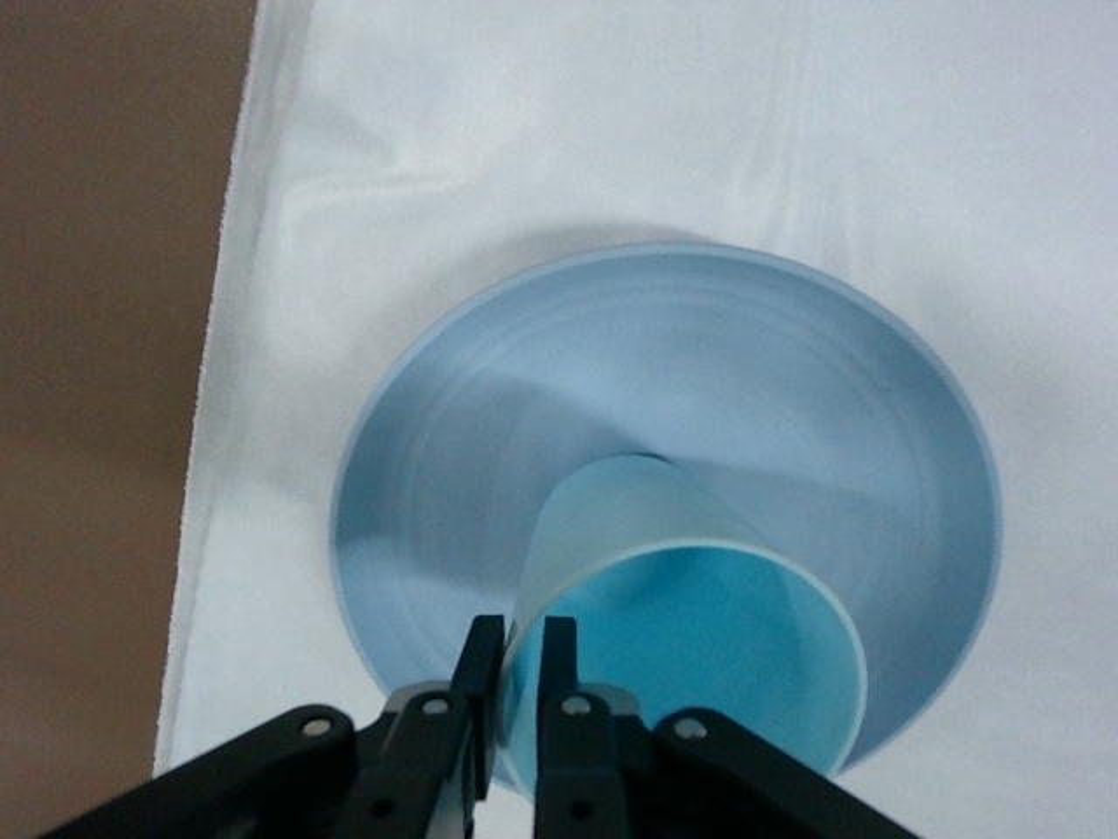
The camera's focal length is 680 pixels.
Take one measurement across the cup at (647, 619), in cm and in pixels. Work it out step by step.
True size ~ 6.9 cm
Endpoints: (512, 629), (841, 606)
Size in the image = sqrt((841 - 512)**2 + (629 - 606)**2) = 330 px
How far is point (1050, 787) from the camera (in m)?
0.260
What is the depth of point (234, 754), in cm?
10.4
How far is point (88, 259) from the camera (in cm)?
20.4
